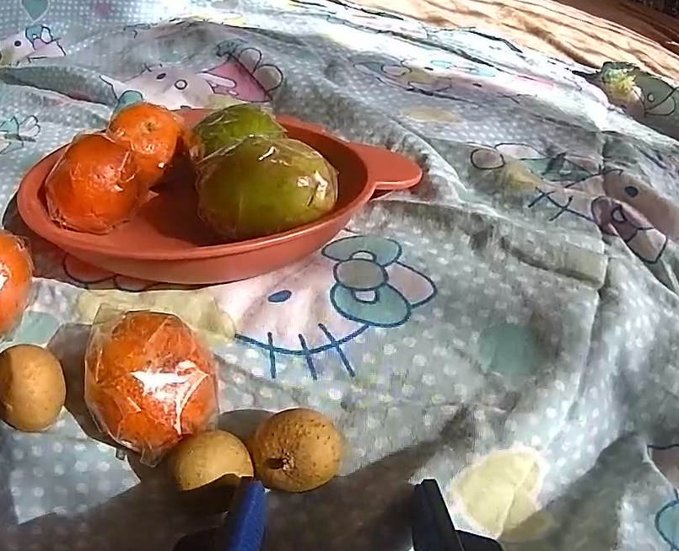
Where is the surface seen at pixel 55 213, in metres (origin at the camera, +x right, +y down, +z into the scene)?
(-0.116, -0.030, 0.190)

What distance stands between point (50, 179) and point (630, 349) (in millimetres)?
228

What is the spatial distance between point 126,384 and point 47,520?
4.5cm

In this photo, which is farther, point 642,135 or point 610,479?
point 642,135

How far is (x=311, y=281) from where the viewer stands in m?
0.17

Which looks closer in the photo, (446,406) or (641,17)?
(446,406)

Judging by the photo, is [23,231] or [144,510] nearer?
[144,510]

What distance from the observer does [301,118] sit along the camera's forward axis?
273 mm

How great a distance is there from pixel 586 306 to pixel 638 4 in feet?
5.04

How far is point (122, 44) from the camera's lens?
38.2cm

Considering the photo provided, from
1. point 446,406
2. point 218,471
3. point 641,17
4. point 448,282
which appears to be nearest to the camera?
point 218,471

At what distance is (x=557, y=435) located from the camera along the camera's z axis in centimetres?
13.5

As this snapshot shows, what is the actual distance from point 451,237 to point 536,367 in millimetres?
61

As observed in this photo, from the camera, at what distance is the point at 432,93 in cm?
32.1

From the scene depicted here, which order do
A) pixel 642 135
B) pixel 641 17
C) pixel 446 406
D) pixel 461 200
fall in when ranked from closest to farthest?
pixel 446 406 < pixel 461 200 < pixel 642 135 < pixel 641 17

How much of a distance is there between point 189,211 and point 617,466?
7.45 inches

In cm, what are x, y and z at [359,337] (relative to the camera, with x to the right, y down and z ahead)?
(0.6, 1.9, 15.5)

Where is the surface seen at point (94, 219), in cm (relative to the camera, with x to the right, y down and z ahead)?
(-9.9, -2.6, 19.3)

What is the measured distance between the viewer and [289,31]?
411mm

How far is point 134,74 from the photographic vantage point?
0.31 m

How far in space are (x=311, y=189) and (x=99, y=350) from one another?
8.7 cm

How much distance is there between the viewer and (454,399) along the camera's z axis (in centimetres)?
14.4

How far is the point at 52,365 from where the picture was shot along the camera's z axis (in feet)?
0.45
